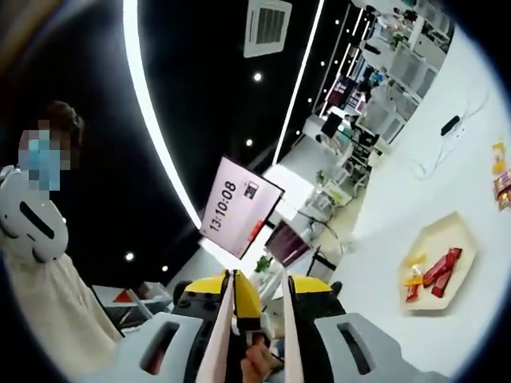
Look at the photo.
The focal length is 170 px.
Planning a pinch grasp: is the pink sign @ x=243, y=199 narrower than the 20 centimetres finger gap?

no

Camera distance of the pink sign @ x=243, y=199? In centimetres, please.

85.7 centimetres

